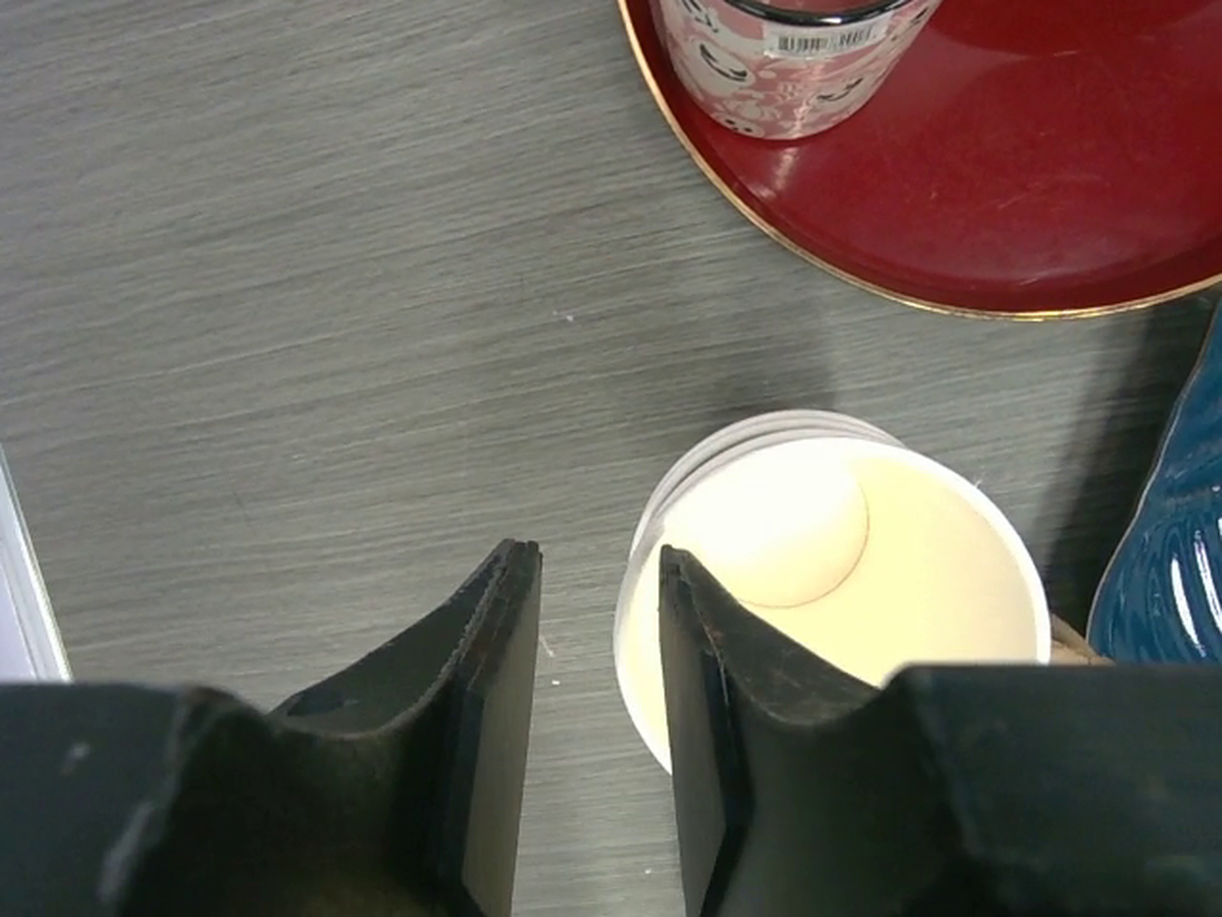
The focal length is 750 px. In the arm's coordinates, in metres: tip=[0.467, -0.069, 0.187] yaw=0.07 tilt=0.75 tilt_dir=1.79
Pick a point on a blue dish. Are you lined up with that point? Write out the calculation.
Blue dish: at (1156, 612)
Going straight down, the gripper lands at: (653, 453)
Error right in the picture ~ 0.188 m
Error up in the picture ~ -0.052 m
Picture right, in the arm's axes = (cos(yaw), sin(yaw)) = (cos(0.07), sin(0.07)) = (0.998, 0.070)
Picture up, in the arm's axes = (-sin(yaw), cos(yaw)) = (-0.070, 0.998)
Move = error right * picture right + error up * picture up = 0.188 * (0.998, 0.070) + (-0.052) * (-0.070, 0.998) = (0.191, -0.039) m
Goal = tip + move = (0.467, -0.069) + (0.191, -0.039) = (0.658, -0.108) m
Length of the move = sqrt(0.191**2 + (-0.039)**2) = 0.195 m
Lined up (within 0.02 m)? 0.195 >= 0.02, so no
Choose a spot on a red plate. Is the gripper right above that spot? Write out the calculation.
Red plate: at (1028, 172)
Going straight down, the gripper lands at: (653, 453)
Error right in the picture ~ 0.139 m
Error up in the picture ~ 0.109 m
Picture right, in the arm's axes = (cos(yaw), sin(yaw)) = (cos(0.07), sin(0.07)) = (0.998, 0.070)
Picture up, in the arm's axes = (-sin(yaw), cos(yaw)) = (-0.070, 0.998)
Move = error right * picture right + error up * picture up = 0.139 * (0.998, 0.070) + 0.109 * (-0.070, 0.998) = (0.131, 0.119) m
Goal = tip + move = (0.467, -0.069) + (0.131, 0.119) = (0.598, 0.050) m
Length of the move = sqrt(0.131**2 + 0.119**2) = 0.177 m
Lined up (within 0.02 m)? 0.177 >= 0.02, so no
